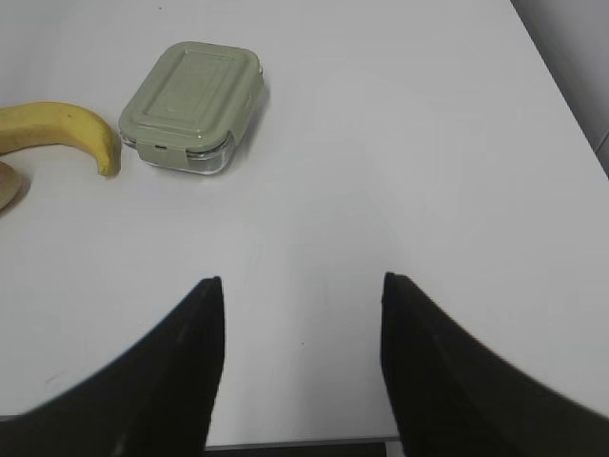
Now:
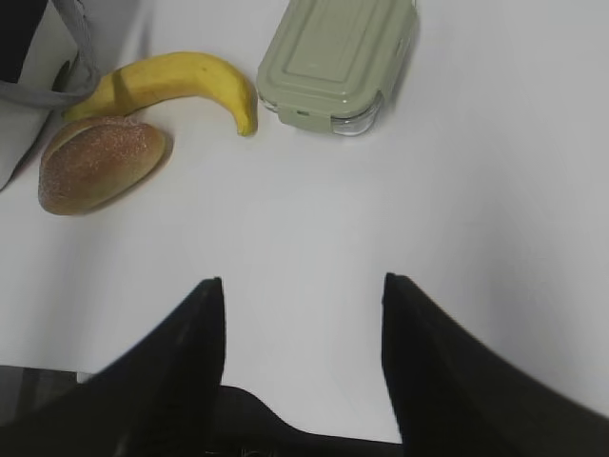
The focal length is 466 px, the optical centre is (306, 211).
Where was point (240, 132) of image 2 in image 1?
[100, 171]
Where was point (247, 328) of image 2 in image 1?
[94, 353]
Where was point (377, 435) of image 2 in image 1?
[224, 440]
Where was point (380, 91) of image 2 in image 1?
[231, 132]
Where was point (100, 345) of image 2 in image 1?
out of view
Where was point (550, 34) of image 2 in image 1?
[369, 104]
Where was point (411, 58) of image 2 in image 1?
[263, 118]
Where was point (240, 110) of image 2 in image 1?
[102, 152]
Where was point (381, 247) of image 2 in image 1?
[233, 266]
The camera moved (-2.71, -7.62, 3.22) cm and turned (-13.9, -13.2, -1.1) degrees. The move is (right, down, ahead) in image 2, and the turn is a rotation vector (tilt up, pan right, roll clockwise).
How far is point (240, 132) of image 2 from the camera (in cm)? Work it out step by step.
Same point in image 1: (100, 171)
Lens distortion: small
With the camera's turn undone = (100, 171) rotated by (13.9, 13.2, 1.1) degrees = (214, 56)
Parallax in y = 56 - 132 = -76 px
Pixels from centre = 56 - 211 = -155 px
Depth = (focal length * move down - pixels from centre * move ahead) / parallax = (466 * (-7.62) - (-155) * 3.22) / (-76) = (-3550.92 - (-499.1)) / (-76) = -3051.82 / (-76) = 40.2 cm
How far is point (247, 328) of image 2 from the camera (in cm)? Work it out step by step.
Same point in image 1: (94, 353)
Lens distortion: small
With the camera's turn undone = (94, 353) rotated by (13.9, 13.2, 1.1) degrees = (218, 227)
Parallax in y = 227 - 328 = -101 px
Pixels from centre = 227 - 211 = 16 px
Depth = (focal length * move down - pixels from centre * move ahead) / parallax = (466 * (-7.62) - 16 * 3.22) / (-101) = (-3550.92 - 51.52) / (-101) = -3602.44 / (-101) = 35.7 cm
